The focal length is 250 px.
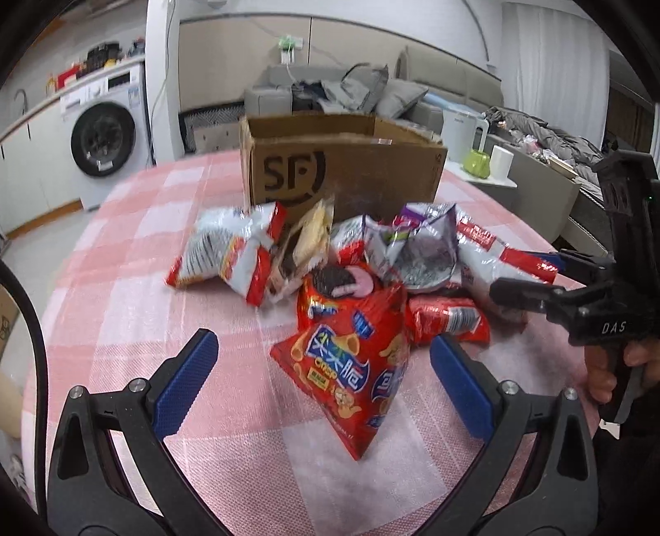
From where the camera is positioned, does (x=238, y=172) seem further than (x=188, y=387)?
Yes

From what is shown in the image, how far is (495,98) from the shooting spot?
2511mm

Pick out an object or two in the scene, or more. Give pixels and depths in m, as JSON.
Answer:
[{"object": "brown cardboard box", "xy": [351, 173], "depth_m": 0.280}, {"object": "red chip bag", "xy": [351, 363], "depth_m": 0.132}]

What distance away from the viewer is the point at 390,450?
0.13 metres

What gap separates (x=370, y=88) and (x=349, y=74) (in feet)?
0.92

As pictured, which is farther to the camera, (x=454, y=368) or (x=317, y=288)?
(x=317, y=288)

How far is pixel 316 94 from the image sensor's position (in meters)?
1.74

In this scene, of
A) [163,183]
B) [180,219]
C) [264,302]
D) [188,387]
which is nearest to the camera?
[188,387]

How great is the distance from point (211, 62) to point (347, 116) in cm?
215.3

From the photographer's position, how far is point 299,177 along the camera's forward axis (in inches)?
10.39

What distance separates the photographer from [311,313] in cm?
19.8

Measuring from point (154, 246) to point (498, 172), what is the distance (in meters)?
1.42

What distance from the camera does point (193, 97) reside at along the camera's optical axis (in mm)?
1717

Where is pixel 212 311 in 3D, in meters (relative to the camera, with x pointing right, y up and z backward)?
(-0.108, -0.051, -0.227)

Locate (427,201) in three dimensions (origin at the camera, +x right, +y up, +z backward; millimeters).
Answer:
(150, 83, -341)

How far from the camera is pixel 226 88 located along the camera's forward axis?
1.79 meters

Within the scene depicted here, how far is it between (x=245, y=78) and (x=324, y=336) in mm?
2464

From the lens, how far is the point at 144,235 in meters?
0.32
